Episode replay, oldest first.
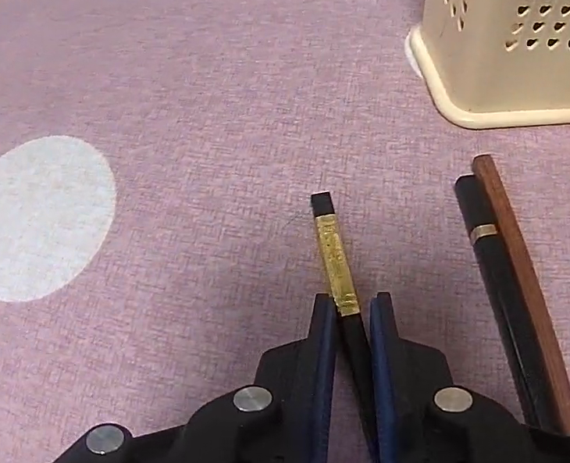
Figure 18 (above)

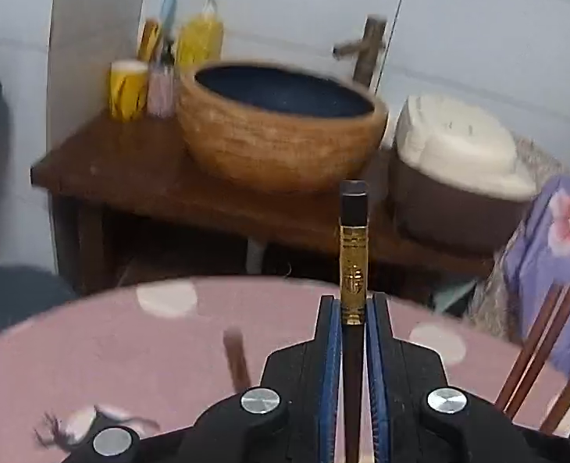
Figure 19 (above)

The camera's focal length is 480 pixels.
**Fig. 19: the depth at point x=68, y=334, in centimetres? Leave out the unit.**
45.3

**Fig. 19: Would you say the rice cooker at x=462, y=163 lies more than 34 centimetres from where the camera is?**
yes

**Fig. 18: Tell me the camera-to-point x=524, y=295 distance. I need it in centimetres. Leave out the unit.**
12.7

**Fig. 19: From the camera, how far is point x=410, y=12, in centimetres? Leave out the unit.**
97.5

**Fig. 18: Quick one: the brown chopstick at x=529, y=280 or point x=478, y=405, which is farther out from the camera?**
brown chopstick at x=529, y=280

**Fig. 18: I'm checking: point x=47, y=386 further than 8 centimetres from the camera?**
yes

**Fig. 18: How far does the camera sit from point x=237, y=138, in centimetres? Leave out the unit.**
16.9

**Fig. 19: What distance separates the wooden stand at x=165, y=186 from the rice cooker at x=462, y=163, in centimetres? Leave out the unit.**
45.9

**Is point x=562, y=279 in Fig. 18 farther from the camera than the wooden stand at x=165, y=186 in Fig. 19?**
no

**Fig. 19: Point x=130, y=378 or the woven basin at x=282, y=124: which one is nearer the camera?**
point x=130, y=378

